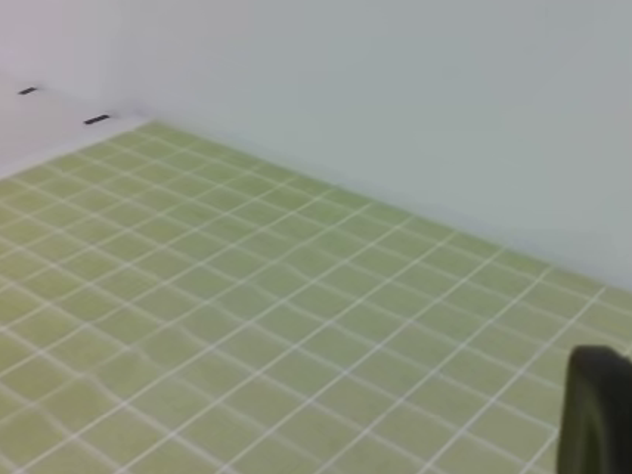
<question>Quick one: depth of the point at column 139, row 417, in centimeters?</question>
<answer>59.0</answer>
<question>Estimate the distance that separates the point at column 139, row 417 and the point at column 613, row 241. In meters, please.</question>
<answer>0.396</answer>
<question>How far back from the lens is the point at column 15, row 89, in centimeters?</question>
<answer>119.3</answer>
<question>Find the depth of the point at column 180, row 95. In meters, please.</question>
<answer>1.012</answer>
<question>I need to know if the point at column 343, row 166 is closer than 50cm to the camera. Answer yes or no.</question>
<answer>No</answer>
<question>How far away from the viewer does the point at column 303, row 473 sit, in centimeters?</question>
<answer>54.4</answer>
